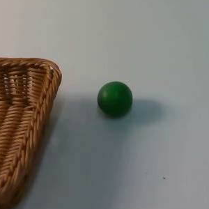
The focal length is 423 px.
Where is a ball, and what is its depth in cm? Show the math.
Position in the image: (115, 98)
Edge pixels: (114, 81), (114, 118)
Size in pixels = 118 - 81 = 37 px
Physical size ≈ 4.5 cm
Depth = focal length · physical size / size in pixels = 423 · 4.5 / 37 = 51.4 cm
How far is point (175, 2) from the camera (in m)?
0.722
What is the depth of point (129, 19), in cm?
69.7
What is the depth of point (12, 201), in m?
0.449
